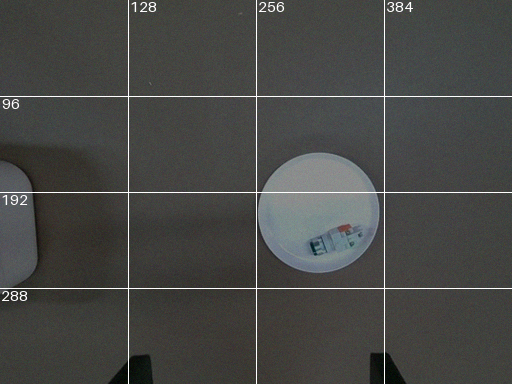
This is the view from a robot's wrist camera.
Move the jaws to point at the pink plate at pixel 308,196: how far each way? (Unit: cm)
Just 4.8 centimeters to the right and 5.8 centimeters up.

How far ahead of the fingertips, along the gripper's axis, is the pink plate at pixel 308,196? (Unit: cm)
Around 41.3 centimeters to go.

